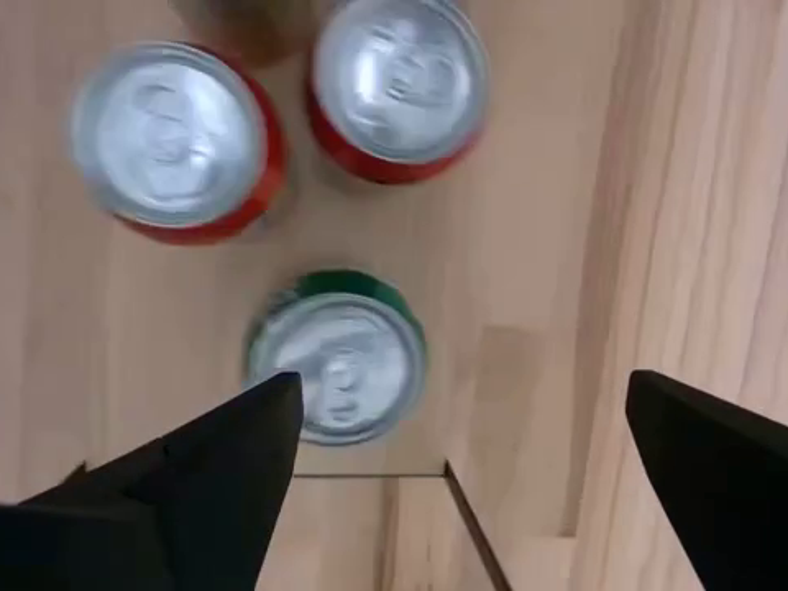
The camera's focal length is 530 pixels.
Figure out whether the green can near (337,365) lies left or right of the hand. left
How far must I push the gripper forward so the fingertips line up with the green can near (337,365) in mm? 58
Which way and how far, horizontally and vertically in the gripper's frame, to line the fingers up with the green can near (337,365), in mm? left by 38, then down by 25
